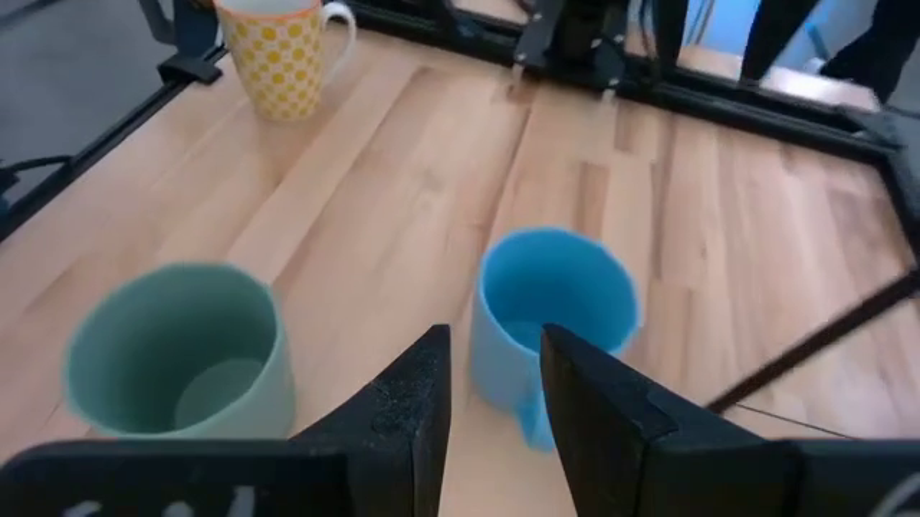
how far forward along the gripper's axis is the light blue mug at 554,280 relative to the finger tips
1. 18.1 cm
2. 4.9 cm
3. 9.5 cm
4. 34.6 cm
1.
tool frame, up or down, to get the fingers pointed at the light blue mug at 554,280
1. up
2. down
2.
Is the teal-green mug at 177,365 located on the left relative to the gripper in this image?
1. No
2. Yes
2.
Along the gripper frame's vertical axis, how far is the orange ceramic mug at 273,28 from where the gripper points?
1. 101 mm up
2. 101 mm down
1.
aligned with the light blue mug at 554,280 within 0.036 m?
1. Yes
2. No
2.
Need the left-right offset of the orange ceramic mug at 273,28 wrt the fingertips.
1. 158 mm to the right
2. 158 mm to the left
2.
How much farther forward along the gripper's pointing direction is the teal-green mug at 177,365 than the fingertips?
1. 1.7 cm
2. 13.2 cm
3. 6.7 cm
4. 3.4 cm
2.
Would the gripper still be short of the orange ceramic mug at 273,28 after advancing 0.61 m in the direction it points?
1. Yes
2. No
2.
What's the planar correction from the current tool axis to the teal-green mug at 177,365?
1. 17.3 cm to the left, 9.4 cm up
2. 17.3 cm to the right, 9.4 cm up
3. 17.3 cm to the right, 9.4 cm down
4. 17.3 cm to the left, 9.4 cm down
4.
